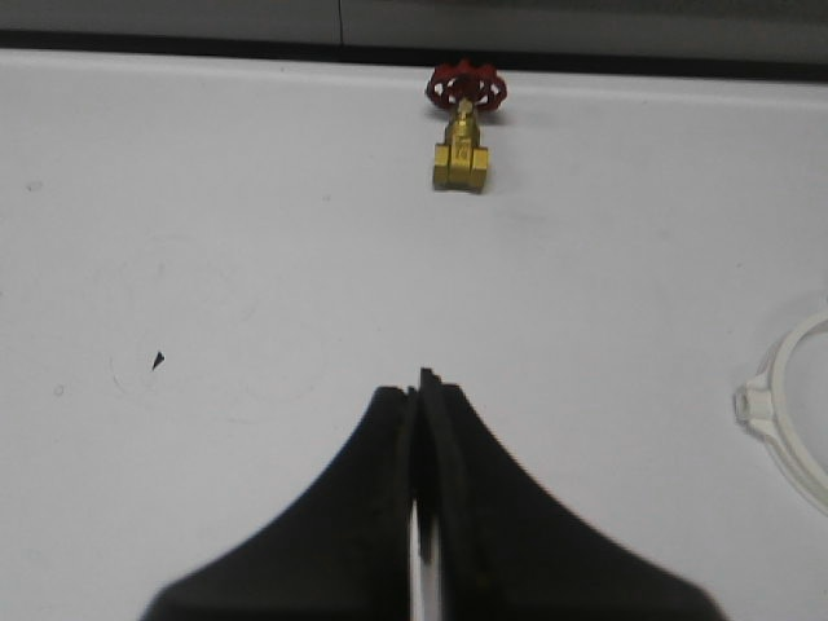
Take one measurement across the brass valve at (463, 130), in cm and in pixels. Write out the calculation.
True span ≈ 5.7 cm
Endpoints: (459, 186), (466, 99)
Apparent span = √((466 − 459)² + (186 − 99)²) = 87 px
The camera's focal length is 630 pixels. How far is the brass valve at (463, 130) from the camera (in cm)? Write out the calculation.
Depth = focal length × true span ÷ apparent span = 630 × 5.7 ÷ 87 = 41.3 cm
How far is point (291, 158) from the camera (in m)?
0.422
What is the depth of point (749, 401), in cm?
33.2
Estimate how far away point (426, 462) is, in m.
0.109
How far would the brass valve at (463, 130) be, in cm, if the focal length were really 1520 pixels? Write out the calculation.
Depth = focal length × true span ÷ apparent span = 1520 × 5.7 ÷ 87 = 99.6 cm
